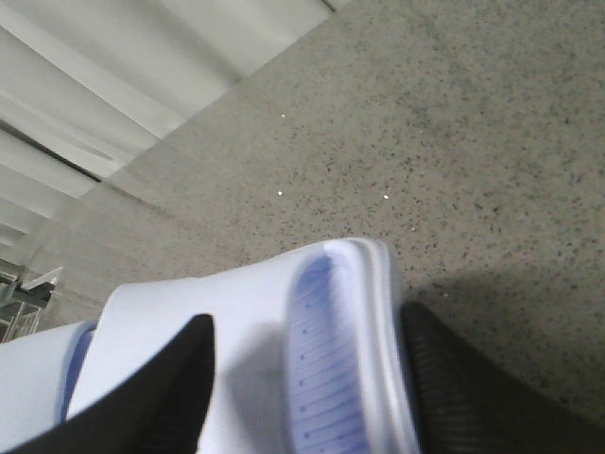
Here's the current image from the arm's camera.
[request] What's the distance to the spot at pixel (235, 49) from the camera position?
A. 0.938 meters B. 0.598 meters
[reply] B
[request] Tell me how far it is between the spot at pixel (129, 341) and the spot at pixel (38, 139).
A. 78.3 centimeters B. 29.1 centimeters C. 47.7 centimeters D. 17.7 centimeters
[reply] A
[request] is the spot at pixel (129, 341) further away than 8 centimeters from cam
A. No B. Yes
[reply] B
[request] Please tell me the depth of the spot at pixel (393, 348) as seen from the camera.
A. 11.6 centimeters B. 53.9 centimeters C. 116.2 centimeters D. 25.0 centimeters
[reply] A
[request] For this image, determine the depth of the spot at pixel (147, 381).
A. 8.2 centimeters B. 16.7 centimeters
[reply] A
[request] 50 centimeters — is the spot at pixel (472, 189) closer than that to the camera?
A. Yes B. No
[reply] A
